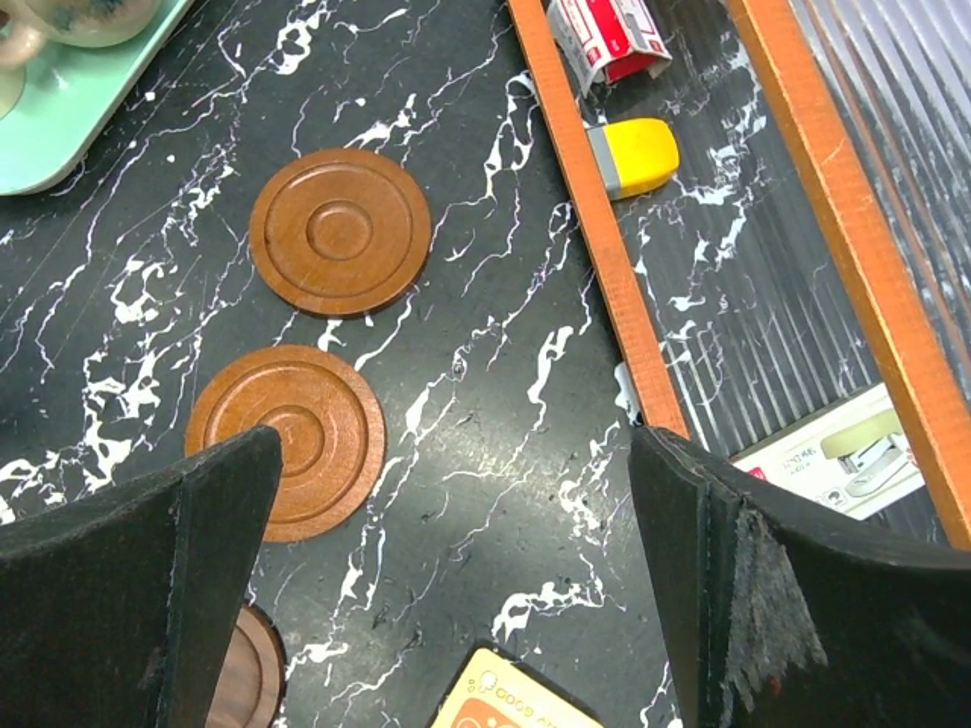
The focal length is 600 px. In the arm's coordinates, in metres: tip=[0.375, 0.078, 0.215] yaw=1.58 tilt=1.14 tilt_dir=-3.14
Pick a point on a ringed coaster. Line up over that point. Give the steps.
Ringed coaster: pixel (298, 390)
Where the gripper would land: (455, 489)
Gap right in the image ≈ -0.089 m
Gap up in the image ≈ 0.055 m
Image right, in the arm's axes = (cos(yaw), sin(yaw)) = (cos(1.58), sin(1.58)) = (-0.009, 1.000)
Image up, in the arm's axes = (-sin(yaw), cos(yaw)) = (-1.000, -0.009)
Move = gap right × image right + gap up × image up = -0.089 × (-0.009, 1.000) + 0.055 × (-1.000, -0.009) = (-0.054, -0.089) m
Target = tip + move = (0.375, 0.078) + (-0.054, -0.089) = (0.321, -0.011) m
Distance to move = √((-0.054)² + (-0.089)²) = 0.104 m
Lined up already (within 0.02 m)? 0.104 ≥ 0.02, so no
